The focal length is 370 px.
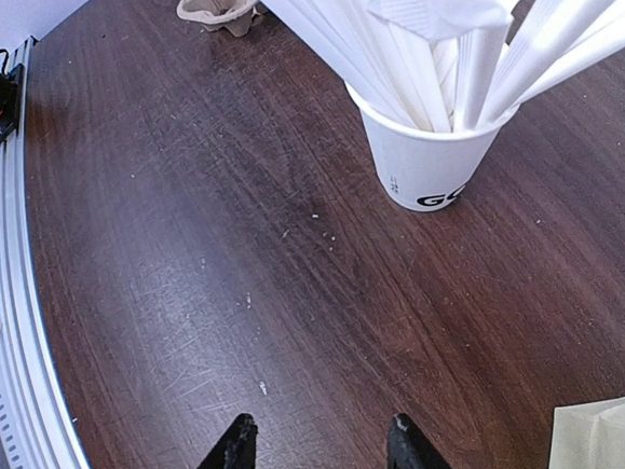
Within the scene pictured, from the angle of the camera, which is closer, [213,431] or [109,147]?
[213,431]

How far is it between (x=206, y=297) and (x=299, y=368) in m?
0.085

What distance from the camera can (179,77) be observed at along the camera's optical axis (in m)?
0.347

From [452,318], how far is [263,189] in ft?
0.542

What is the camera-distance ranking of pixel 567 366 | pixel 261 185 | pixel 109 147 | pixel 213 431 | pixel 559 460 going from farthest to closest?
pixel 109 147
pixel 261 185
pixel 213 431
pixel 567 366
pixel 559 460

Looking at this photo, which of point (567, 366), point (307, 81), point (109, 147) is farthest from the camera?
point (109, 147)

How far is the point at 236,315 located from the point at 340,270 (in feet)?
0.258

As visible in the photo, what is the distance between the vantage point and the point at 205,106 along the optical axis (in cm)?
32.2

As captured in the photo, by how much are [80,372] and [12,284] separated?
0.501 ft

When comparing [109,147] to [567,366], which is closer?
[567,366]

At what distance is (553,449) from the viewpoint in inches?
6.78

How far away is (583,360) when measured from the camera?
18.8cm

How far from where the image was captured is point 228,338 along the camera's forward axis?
0.799 feet

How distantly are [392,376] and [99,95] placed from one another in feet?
1.424

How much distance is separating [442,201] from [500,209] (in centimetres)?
5.0

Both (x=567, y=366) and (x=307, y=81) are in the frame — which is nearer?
(x=567, y=366)

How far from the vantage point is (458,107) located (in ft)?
0.404

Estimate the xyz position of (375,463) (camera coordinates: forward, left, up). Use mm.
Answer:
(197, -39, -144)

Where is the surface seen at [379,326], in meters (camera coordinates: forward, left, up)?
(0.227, -0.043, -0.059)

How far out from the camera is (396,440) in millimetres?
82

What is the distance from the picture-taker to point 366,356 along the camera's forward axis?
8.75 inches

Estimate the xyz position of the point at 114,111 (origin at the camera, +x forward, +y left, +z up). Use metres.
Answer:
(0.354, 0.221, 0.138)

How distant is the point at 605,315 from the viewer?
194 mm
